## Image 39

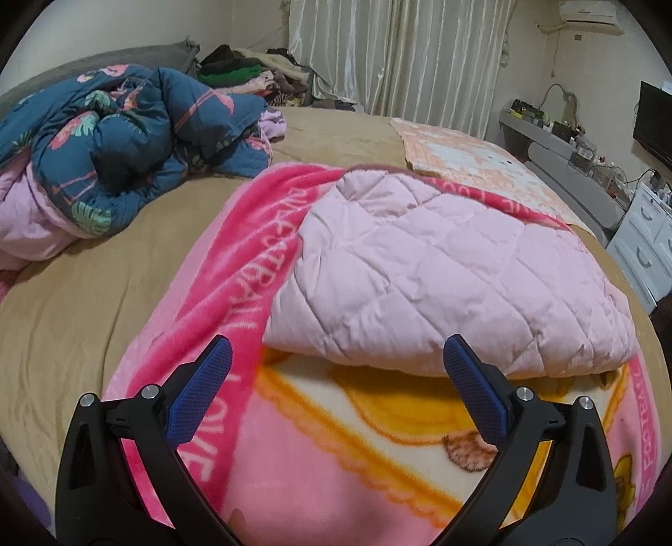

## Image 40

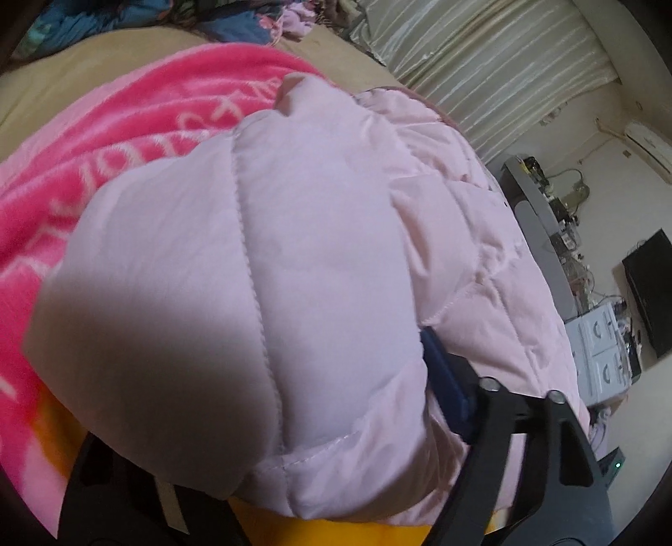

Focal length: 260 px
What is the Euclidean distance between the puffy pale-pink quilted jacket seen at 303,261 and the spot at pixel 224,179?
0.035m
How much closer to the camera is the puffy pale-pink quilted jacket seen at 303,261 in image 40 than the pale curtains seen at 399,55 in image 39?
1.673m
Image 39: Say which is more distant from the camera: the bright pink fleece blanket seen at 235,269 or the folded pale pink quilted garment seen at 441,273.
the bright pink fleece blanket
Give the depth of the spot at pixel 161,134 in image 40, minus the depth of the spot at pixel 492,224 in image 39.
-0.154m
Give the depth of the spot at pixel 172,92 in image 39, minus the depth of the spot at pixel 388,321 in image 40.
0.343m
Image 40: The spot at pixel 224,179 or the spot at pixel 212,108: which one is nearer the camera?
the spot at pixel 224,179
